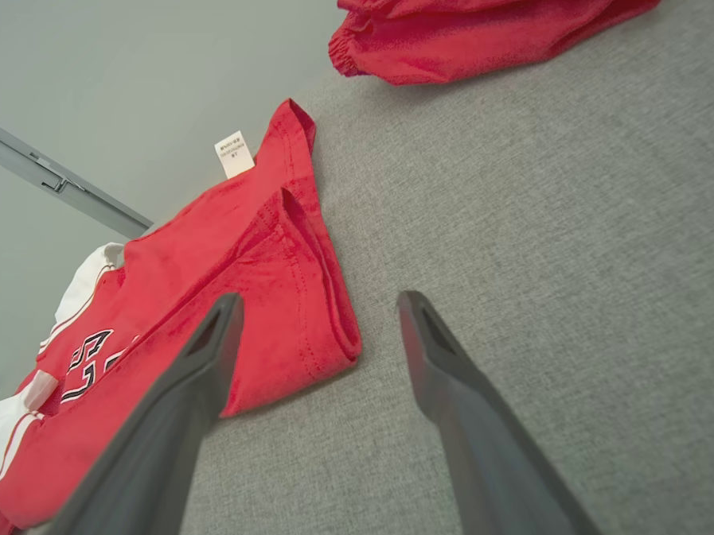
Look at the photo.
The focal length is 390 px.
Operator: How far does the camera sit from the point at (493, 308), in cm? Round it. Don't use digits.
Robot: Fourteen centimetres.
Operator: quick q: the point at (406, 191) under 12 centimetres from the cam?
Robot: No.
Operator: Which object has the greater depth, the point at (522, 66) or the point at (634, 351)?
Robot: The point at (522, 66).
